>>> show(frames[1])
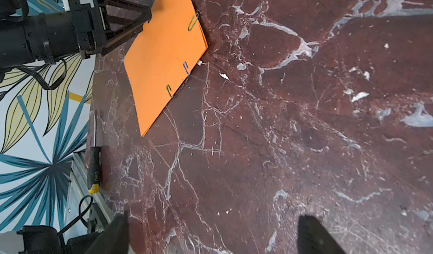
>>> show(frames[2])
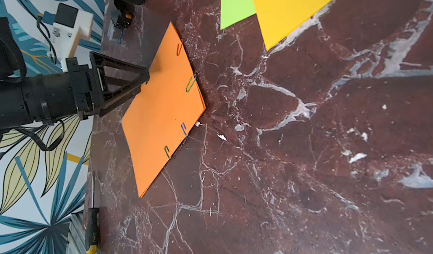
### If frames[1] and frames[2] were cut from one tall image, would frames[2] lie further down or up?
Up

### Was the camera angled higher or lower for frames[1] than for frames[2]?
Lower

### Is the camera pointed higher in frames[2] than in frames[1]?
Yes

